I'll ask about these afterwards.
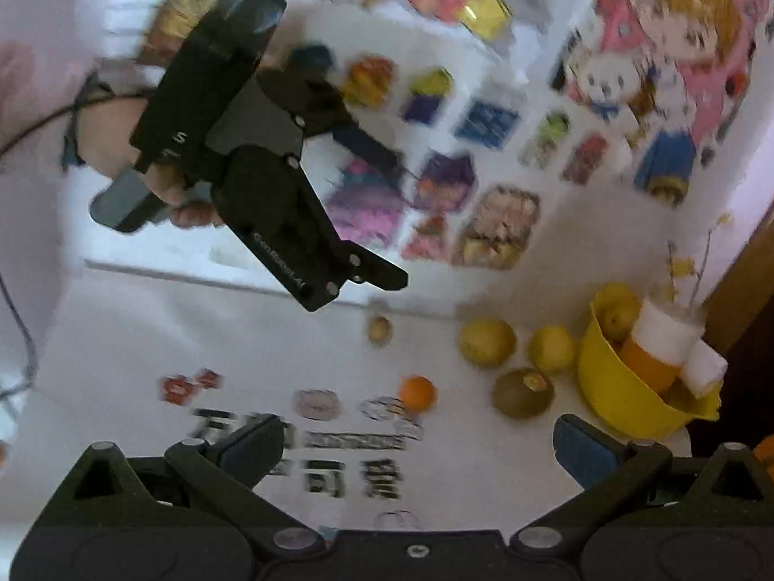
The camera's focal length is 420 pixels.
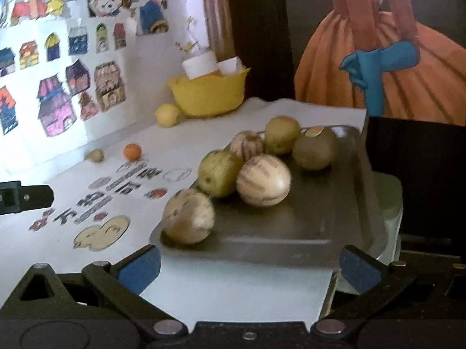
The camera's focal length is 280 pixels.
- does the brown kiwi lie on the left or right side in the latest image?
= right
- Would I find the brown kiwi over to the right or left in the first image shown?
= right
